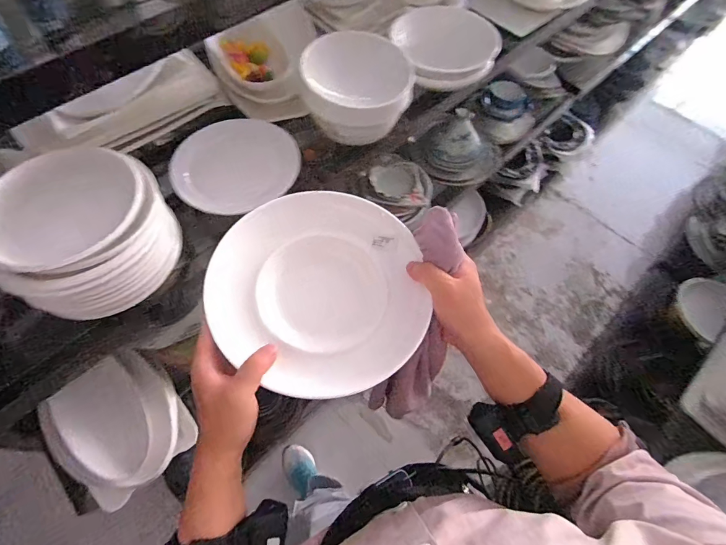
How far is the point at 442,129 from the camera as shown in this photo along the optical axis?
118.3 cm

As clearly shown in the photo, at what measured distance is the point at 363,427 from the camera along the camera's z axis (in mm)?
1478

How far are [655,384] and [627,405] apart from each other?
0.139m

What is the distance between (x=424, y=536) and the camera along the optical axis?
1.053ft

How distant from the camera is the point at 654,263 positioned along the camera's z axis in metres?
1.880

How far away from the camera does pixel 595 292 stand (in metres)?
1.777

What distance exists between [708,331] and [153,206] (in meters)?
1.764

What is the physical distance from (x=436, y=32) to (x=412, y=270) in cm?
92.3

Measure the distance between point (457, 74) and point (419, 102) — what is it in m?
0.209

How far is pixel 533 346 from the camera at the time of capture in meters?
1.661

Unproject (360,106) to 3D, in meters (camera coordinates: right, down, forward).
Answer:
(-0.005, -0.334, 0.749)

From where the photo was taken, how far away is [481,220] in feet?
5.009

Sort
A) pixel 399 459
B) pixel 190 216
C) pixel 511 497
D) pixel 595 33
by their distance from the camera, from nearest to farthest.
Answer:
pixel 511 497, pixel 190 216, pixel 399 459, pixel 595 33

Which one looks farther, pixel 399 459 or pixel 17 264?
pixel 399 459

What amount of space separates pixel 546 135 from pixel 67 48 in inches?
80.21

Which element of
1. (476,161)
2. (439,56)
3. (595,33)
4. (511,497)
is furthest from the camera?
(595,33)

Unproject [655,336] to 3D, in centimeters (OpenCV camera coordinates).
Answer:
(121.1, 26.5, 154.5)

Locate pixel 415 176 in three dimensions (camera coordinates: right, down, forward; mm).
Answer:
(156, -285, 1102)

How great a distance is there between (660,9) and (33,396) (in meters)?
3.192

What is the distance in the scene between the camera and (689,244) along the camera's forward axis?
1.789 m

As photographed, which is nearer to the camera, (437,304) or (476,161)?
(437,304)

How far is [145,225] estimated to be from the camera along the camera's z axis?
58.9cm
